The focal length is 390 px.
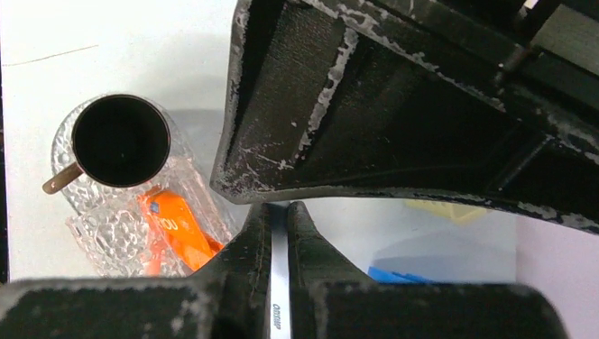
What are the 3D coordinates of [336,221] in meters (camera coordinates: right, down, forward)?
(0.045, 0.063, 0.481)

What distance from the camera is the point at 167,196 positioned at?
0.884ft

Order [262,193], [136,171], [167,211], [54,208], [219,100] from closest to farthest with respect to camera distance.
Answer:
[262,193], [167,211], [136,171], [54,208], [219,100]

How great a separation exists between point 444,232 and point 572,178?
1.766 ft

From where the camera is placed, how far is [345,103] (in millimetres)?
89

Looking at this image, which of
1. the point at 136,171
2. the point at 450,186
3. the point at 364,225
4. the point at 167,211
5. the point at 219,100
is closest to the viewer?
the point at 450,186

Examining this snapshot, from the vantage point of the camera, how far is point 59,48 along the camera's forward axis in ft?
1.060

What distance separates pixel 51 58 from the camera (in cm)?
32.1

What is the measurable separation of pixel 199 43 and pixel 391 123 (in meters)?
0.342

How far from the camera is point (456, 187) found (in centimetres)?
8.5

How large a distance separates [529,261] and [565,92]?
2.362ft

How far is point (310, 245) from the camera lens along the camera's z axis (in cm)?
9.6

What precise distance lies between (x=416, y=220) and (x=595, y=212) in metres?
0.493

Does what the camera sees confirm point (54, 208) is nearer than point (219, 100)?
Yes

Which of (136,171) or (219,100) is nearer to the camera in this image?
(136,171)

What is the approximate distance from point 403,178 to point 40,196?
33.8cm

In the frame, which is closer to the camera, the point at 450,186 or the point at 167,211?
the point at 450,186

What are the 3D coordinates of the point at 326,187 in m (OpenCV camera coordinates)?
(0.007, 0.005, 0.106)

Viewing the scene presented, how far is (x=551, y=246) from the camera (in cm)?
64.1

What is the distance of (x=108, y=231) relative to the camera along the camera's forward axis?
13.71 inches

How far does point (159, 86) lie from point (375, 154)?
0.323m

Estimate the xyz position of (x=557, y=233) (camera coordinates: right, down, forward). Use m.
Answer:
(0.408, 0.102, 0.633)

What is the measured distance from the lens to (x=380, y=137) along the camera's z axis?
0.091 meters
